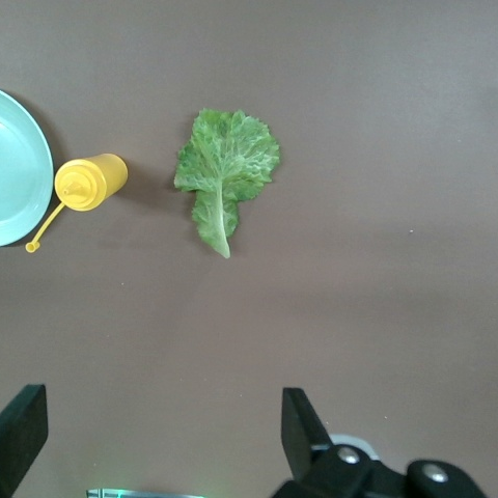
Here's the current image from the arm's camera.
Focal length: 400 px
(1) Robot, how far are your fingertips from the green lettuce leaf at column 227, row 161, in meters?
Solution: 0.356m
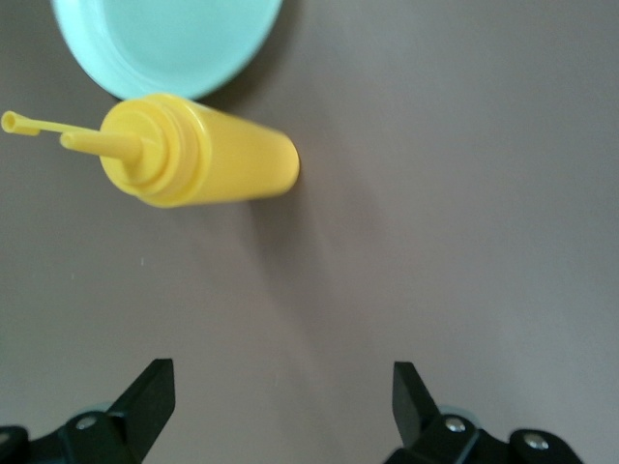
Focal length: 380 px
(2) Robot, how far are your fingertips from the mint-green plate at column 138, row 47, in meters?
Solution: 0.286m
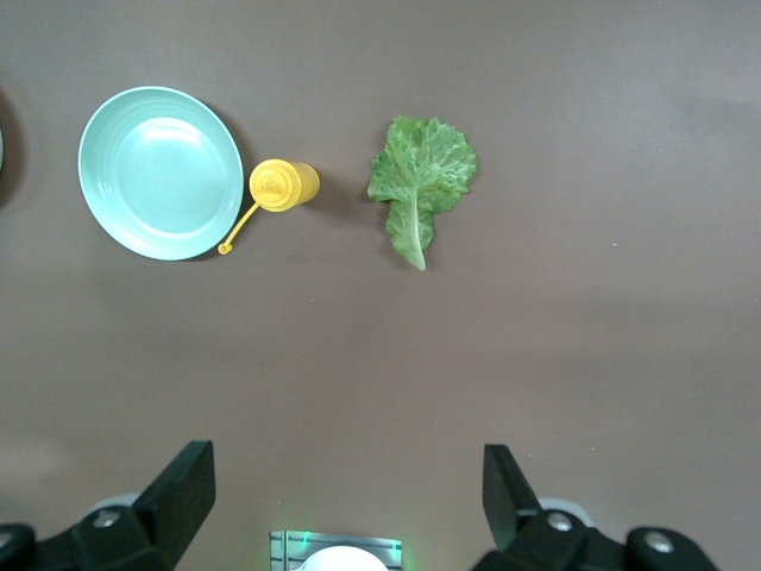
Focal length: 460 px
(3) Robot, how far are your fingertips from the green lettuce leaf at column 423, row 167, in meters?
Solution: 0.421m
